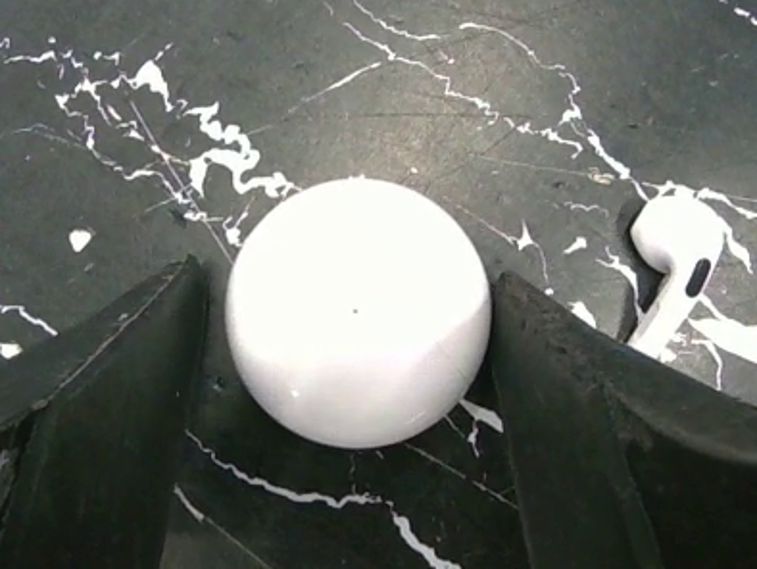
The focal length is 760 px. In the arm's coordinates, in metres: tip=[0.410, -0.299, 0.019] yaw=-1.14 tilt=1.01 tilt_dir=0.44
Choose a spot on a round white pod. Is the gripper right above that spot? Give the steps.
Round white pod: pixel (358, 310)
Going straight down, the gripper lands at: (341, 291)
Error right in the image: about 0.003 m
Error up in the image: about -0.003 m
Image right, in the arm's axes = (cos(yaw), sin(yaw)) = (cos(-1.14), sin(-1.14)) = (0.418, -0.909)
Image up, in the arm's axes = (-sin(yaw), cos(yaw)) = (0.909, 0.418)
Move = error right * image right + error up * image up = 0.003 * (0.418, -0.909) + (-0.003) * (0.909, 0.418) = (-0.001, -0.004) m
New position = tip + move = (0.410, -0.299) + (-0.001, -0.004) = (0.409, -0.303) m
Distance to move = sqrt((-0.001)^2 + (-0.004)^2) = 0.004 m
Lined up (within 0.02 m)? 0.004 < 0.02, so yes
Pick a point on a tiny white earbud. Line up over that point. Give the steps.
Tiny white earbud: pixel (677, 258)
Going straight down, the gripper lands at: (341, 291)
Error right in the image: about 0.064 m
Error up in the image: about 0.007 m
Image right, in the arm's axes = (cos(yaw), sin(yaw)) = (cos(-1.14), sin(-1.14)) = (0.418, -0.909)
Image up, in the arm's axes = (-sin(yaw), cos(yaw)) = (0.909, 0.418)
Move = error right * image right + error up * image up = 0.064 * (0.418, -0.909) + 0.007 * (0.909, 0.418) = (0.033, -0.055) m
New position = tip + move = (0.410, -0.299) + (0.033, -0.055) = (0.443, -0.354) m
Distance to move = sqrt(0.033^2 + (-0.055)^2) = 0.064 m
Lined up before the move (within 0.02 m)? 0.064 >= 0.02, so no
